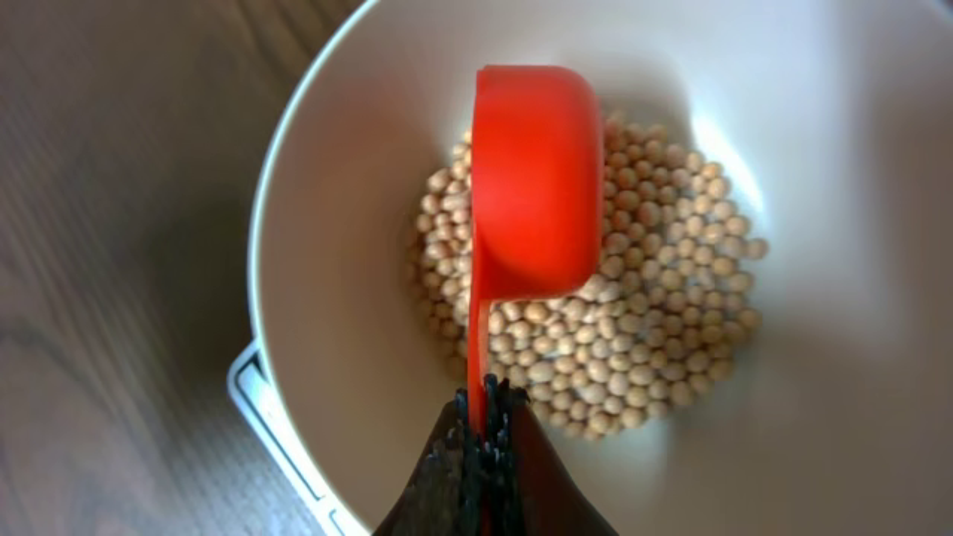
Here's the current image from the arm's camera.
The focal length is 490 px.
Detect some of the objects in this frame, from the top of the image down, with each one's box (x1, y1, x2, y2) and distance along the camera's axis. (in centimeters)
1. white bowl: [250, 0, 953, 535]; 12.1 cm
2. white plastic object: [226, 341, 368, 536]; 21.4 cm

